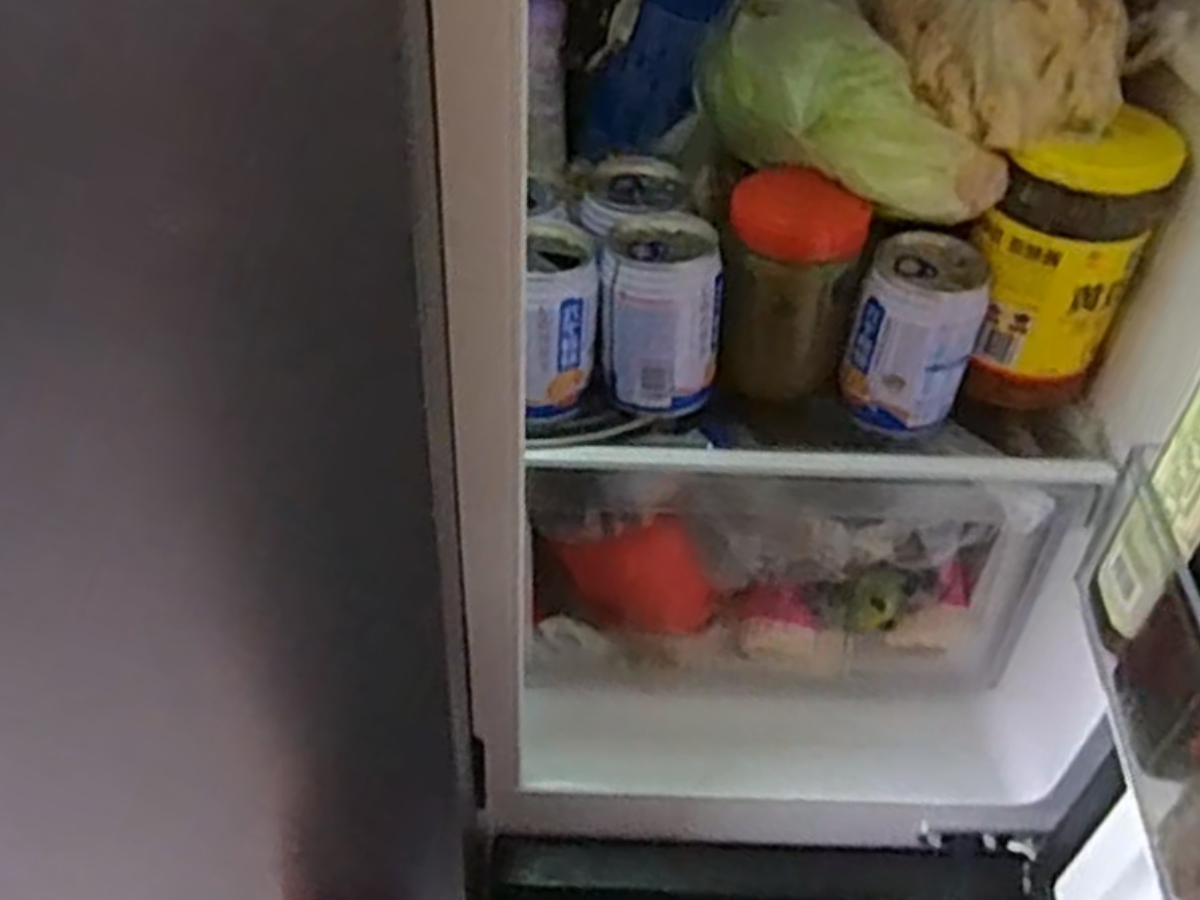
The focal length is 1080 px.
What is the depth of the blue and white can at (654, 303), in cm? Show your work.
Edges: (662, 213), (662, 418)
True span ≈ 11.2 cm
Span in the image = 418 − 213 = 205 px
Depth = focal length × true span ÷ span in the image = 1080 × 11.2 ÷ 205 = 59.0 cm
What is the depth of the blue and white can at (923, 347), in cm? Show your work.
Edges: (946, 233), (879, 434)
True span ≈ 11.3 cm
Span in the image = √((946 − 879)² + (434 − 233)²) = 212 px
Depth = focal length × true span ÷ span in the image = 1080 × 11.3 ÷ 212 = 57.6 cm
